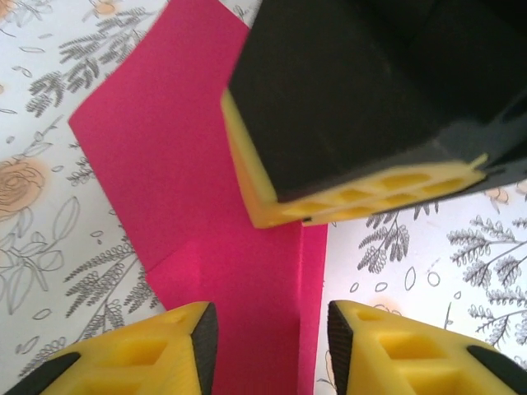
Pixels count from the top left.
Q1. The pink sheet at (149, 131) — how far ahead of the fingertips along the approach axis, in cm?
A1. 7.2

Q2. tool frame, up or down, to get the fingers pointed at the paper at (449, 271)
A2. down

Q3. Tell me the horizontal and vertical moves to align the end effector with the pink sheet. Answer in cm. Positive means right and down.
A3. (-5.4, -3.6)

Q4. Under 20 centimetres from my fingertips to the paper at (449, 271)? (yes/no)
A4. yes

